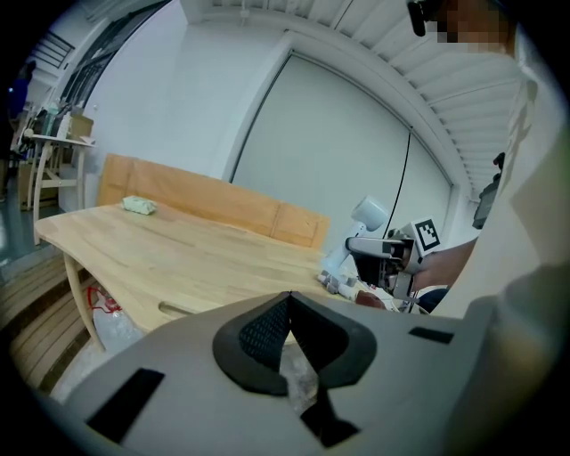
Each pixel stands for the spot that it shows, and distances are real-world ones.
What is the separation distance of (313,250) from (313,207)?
0.428 meters

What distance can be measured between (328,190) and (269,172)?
561mm

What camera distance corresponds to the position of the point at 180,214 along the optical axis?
2.341ft

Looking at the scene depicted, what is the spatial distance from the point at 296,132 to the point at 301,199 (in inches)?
24.45

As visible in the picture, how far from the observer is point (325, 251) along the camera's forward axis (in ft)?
4.348

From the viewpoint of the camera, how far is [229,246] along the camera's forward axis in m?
0.575

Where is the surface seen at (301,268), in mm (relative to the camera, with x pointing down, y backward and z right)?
(198, -609, 67)

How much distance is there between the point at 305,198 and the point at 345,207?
1.393ft

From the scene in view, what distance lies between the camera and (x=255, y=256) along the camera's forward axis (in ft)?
1.888

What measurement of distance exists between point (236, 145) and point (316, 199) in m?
0.814

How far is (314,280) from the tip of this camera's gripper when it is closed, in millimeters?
464

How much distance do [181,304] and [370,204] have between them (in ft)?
1.409

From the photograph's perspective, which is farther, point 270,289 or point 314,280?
point 314,280

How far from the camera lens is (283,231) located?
972mm

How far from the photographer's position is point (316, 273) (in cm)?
60.1

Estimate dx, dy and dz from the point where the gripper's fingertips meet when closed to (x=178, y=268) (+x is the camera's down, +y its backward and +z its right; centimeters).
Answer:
(6.4, -19.6, -31.0)

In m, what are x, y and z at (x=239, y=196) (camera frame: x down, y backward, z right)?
(-0.201, -0.860, -0.320)

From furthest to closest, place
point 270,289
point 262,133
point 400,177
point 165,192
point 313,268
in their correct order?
1. point 400,177
2. point 262,133
3. point 165,192
4. point 313,268
5. point 270,289

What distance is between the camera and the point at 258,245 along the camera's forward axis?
0.712 metres

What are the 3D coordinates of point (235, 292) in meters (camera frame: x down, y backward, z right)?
(0.174, -0.319, -0.135)

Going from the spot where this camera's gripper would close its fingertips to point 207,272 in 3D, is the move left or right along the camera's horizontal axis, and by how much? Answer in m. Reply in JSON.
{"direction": "left", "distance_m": 0.240}

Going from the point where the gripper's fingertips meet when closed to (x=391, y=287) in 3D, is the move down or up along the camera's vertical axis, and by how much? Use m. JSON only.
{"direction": "down", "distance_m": 0.056}

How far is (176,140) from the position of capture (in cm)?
72.6

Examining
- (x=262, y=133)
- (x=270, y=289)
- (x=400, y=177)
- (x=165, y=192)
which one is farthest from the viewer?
(x=400, y=177)

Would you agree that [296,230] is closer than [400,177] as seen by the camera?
Yes

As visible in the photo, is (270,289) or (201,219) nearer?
(270,289)

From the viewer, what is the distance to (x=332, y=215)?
1264 millimetres
